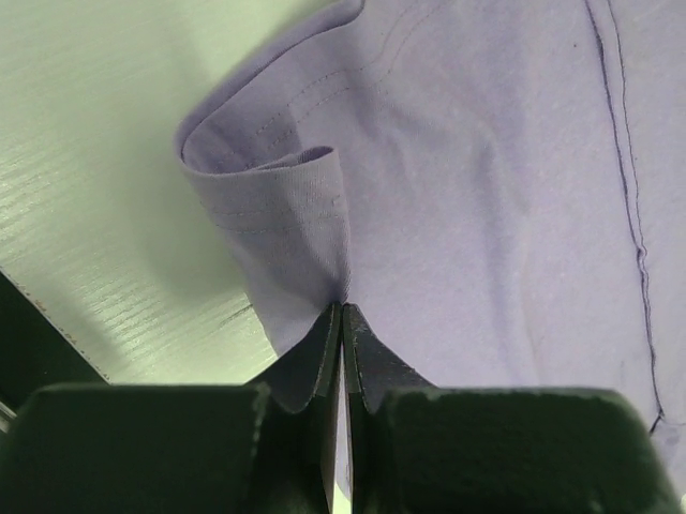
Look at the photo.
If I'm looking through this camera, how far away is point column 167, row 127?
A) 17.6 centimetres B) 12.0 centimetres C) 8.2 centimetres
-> B
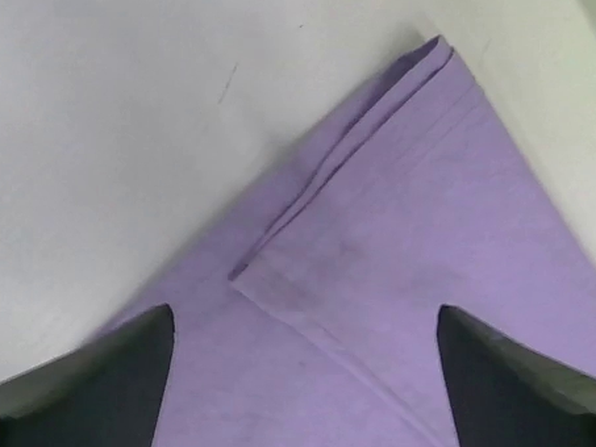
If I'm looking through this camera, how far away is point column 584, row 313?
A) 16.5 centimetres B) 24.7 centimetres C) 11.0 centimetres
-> B
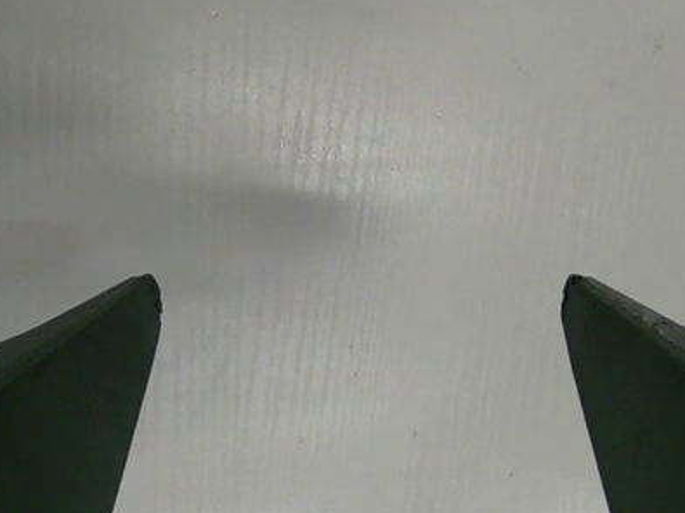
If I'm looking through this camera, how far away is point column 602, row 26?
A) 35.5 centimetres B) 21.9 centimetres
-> B
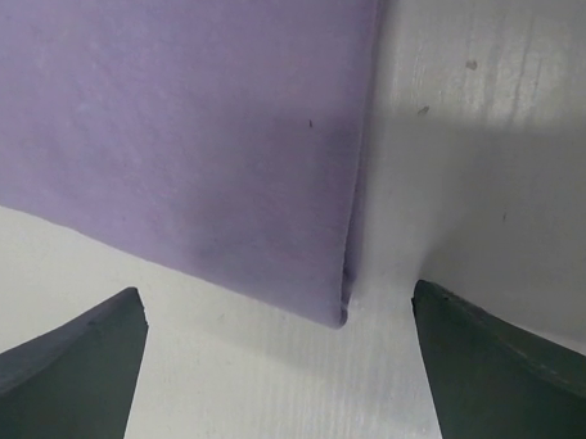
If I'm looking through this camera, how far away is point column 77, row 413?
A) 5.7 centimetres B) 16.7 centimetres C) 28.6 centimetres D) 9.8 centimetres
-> D
